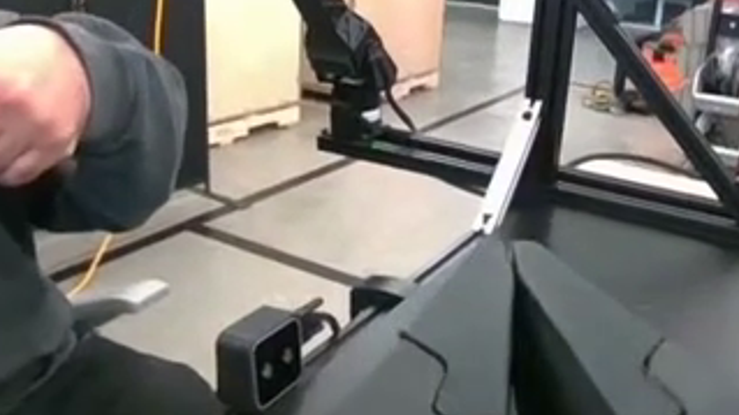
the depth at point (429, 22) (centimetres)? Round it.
That's 381 cm.
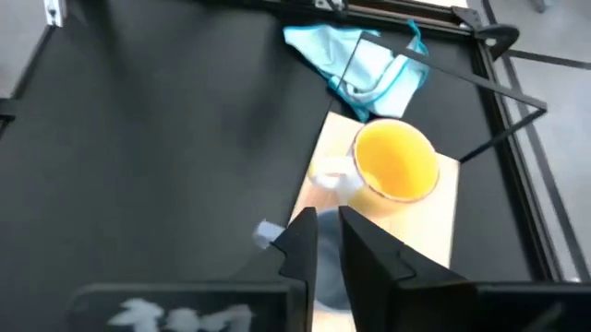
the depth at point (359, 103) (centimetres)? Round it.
That's 46 cm.
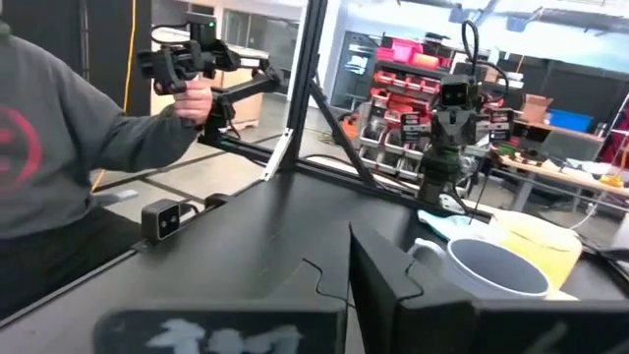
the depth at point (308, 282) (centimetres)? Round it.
That's 6 cm.
